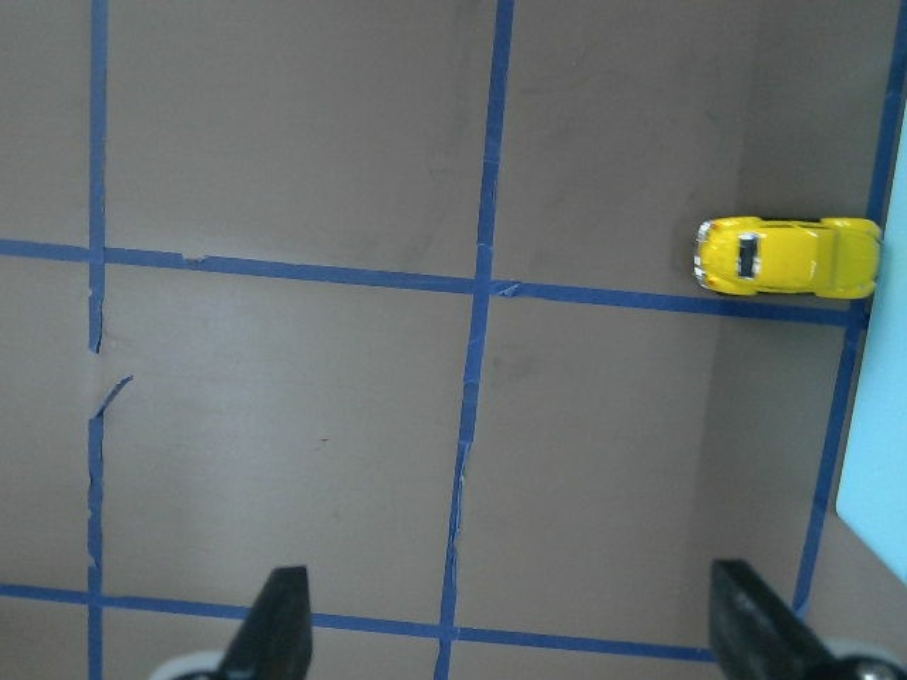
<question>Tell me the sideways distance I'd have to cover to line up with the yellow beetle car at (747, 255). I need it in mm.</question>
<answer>157 millimetres right</answer>
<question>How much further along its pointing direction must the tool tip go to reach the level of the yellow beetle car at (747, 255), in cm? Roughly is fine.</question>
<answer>~23 centimetres</answer>
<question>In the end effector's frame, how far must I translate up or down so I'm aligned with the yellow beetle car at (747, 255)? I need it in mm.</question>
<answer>87 millimetres up</answer>
